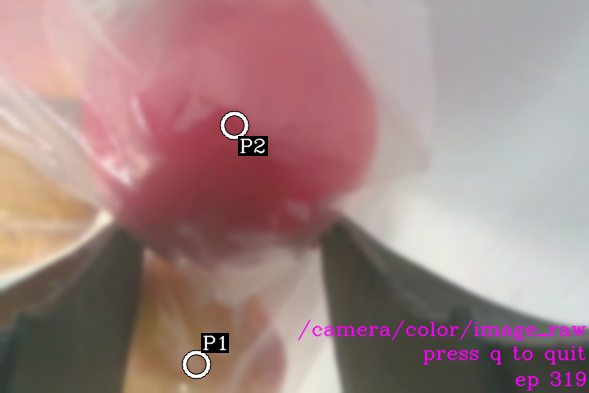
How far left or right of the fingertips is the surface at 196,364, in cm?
It comes to 1.0 centimetres left.
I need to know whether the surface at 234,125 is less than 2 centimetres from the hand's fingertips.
no
